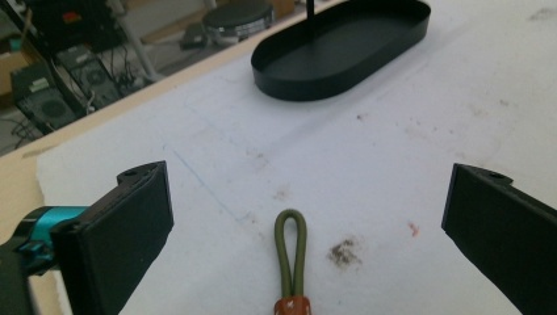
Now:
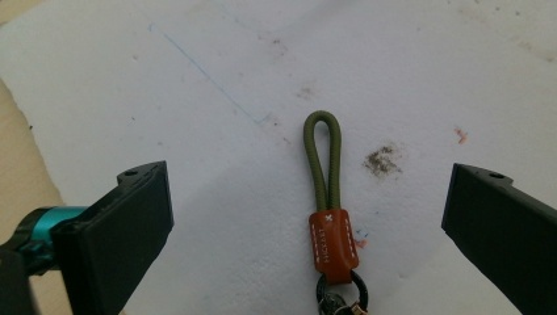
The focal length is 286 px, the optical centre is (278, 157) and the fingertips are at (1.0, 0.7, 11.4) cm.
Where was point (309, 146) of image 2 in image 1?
[278, 239]
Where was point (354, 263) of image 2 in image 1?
out of view
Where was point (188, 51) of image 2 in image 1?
[190, 164]
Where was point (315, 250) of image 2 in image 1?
out of view
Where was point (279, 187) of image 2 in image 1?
[251, 277]
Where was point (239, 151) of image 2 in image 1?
[219, 245]
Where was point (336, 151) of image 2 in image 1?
[302, 244]
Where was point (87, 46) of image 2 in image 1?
[112, 161]
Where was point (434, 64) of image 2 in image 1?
[387, 170]
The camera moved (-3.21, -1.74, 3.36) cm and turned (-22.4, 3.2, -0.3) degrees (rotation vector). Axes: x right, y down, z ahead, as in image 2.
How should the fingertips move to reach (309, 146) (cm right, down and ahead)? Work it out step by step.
In image 1: (278, 239)
Lens distortion: small
Corrected for the turn = (278, 239) rotated by (22.4, -3.2, 0.3) degrees = (262, 125)
Disparity in x = 262 - 309 = -47 px
Pixels from centre = 262 - 278 = -16 px
Depth = (focal length * move right - pixels from centre * move ahead) / disparity = (286 * (-3.21) - (-16) * 3.36) / (-47) = (-918.06 - (-53.76)) / (-47) = -864.3 / (-47) = 18.4 cm
Right of the camera = (x - centre x) * depth / focal length = (309 - 278) * 18.4 / 286 = 2.0 cm
Down from the camera = (y - centre y) * depth / focal length = (146 - 157) * 18.4 / 286 = -0.7 cm
Offset = (right, down, depth) - fingertips = (2.0, -0.7, 18.4) - (1.0, 0.7, 11.4) = (1.0, -1.4, 7.0) cm
Would the fingertips close on that exact spot? no
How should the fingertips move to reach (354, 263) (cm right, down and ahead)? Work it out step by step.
In image 1: out of view, so can't triangulate
Estimated depth: about 15.3 cm
Right of the camera = (x - centre x) * depth / focal length = (354 - 278) * 15.3 / 286 = 4.1 cm
Down from the camera = (y - centre y) * depth / focal length = (263 - 157) * 15.3 / 286 = 5.7 cm
Offset = (right, down, depth) - fingertips = (4.1, 5.7, 15.3) - (1.0, 0.7, 11.4) = (3.1, 5.0, 3.9) cm
Would the fingertips close on that exact spot? no
